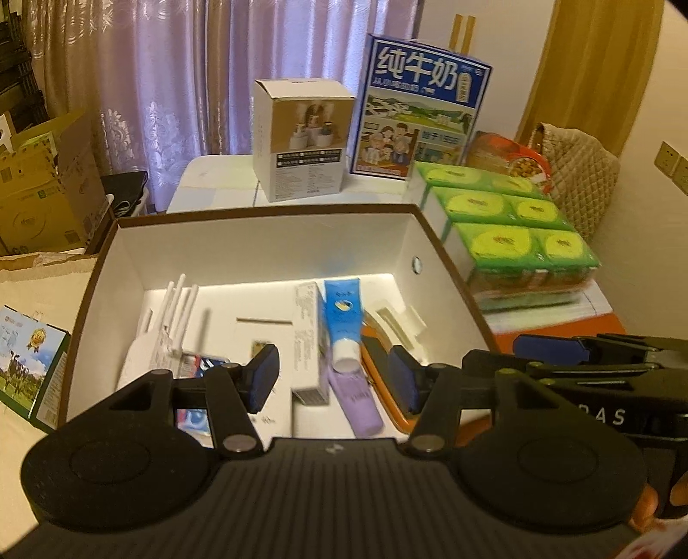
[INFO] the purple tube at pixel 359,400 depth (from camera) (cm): 29.0
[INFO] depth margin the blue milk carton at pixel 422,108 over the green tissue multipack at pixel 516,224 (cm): 10.8
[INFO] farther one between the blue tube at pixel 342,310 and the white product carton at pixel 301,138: white product carton
